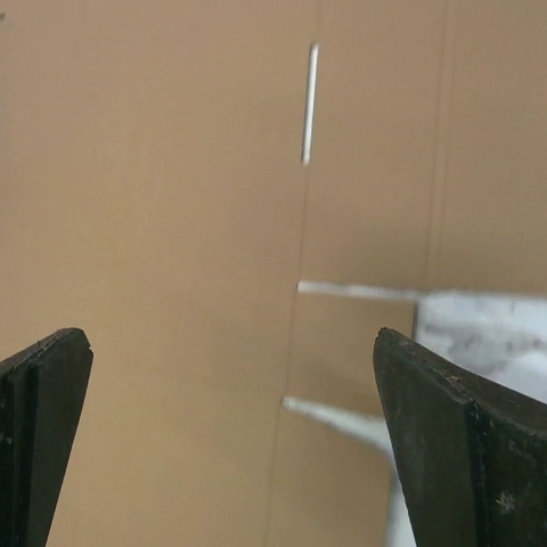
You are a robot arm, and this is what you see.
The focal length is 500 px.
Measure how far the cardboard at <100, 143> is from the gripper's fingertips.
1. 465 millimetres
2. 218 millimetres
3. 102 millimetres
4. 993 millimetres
2
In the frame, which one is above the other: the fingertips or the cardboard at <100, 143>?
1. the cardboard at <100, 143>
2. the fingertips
1
